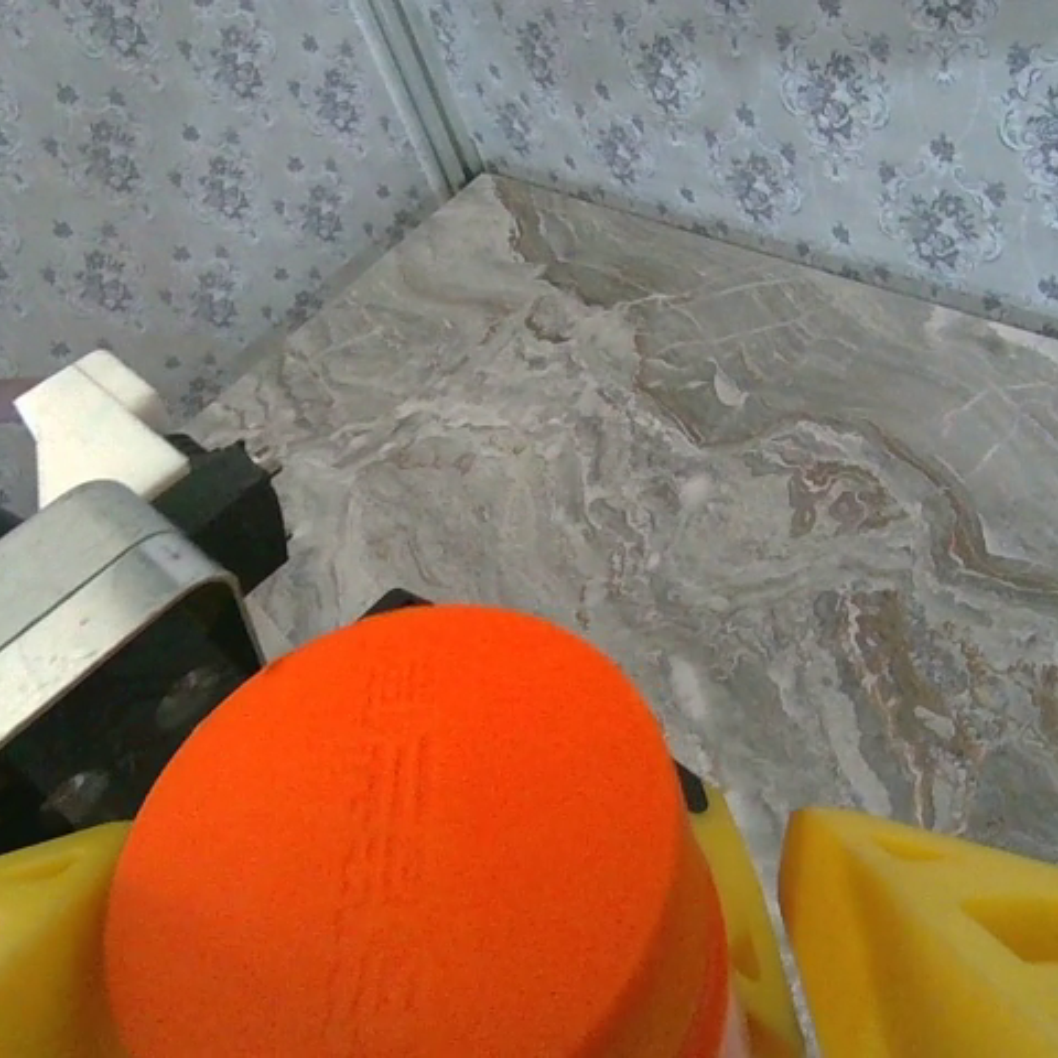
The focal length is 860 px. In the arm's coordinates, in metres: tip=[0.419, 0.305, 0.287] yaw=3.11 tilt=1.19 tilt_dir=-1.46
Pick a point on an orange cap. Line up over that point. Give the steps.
Orange cap: pixel (422, 862)
Spot straight below the gripper: (475, 855)
Offset right in the image ≈ 0.004 m
Offset up in the image ≈ -0.009 m
Image right, in the arm's axes = (cos(yaw), sin(yaw)) = (cos(3.11), sin(3.11)) = (-1.000, 0.032)
Image up, in the arm's axes = (-sin(yaw), cos(yaw)) = (-0.032, -1.000)
Move = offset right · image right + offset up · image up = 0.004 · (-1.000, 0.032) + (-0.009) · (-0.032, -1.000) = (-0.004, 0.009) m
Target = tip + move = (0.419, 0.305) + (-0.004, 0.009) = (0.415, 0.314) m
Length of the move = √((-0.004)² + 0.009²) = 0.010 m
Lined up before moving (within 0.02 m)? 0.010 < 0.02, so yes
